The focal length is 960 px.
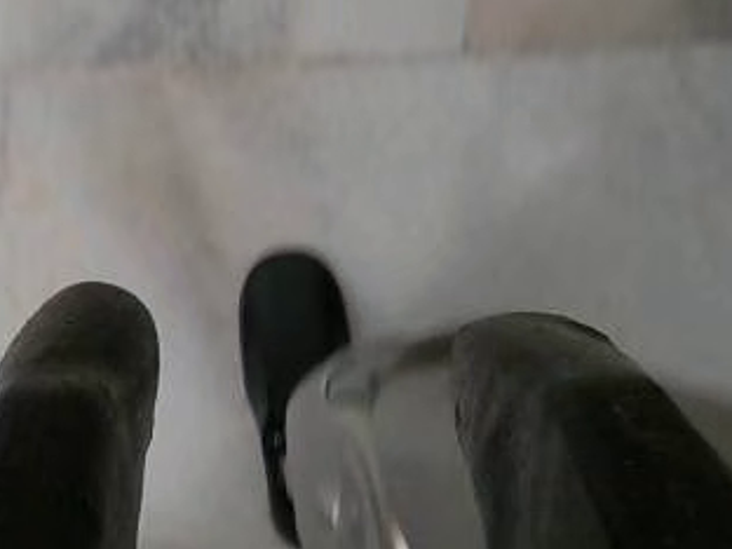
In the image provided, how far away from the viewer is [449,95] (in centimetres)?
62.6

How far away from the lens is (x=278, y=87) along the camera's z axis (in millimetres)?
616

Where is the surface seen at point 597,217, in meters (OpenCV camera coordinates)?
(0.147, -0.037, 0.638)

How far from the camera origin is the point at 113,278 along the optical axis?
0.609 metres

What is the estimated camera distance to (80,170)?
605mm

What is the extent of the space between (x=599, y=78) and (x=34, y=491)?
616 mm

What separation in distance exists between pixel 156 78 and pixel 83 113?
0.053m

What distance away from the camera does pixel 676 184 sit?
64.3 cm

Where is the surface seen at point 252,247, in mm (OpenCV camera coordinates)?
(-75, -18, 618)

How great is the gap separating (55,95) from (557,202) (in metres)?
0.334

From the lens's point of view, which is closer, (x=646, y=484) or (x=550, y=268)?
(x=646, y=484)

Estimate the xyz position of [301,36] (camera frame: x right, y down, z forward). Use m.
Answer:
(-0.043, -0.155, 0.616)

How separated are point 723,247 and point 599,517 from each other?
0.616 metres

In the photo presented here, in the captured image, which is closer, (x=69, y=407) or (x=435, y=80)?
(x=69, y=407)

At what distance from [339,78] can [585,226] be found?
186 mm

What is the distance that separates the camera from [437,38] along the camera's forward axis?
2.049 feet

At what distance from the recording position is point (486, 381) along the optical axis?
9.5cm

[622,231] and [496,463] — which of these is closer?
[496,463]

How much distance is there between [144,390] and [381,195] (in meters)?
0.540

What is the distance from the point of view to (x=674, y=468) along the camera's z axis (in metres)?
0.072

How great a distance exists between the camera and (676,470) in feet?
0.236
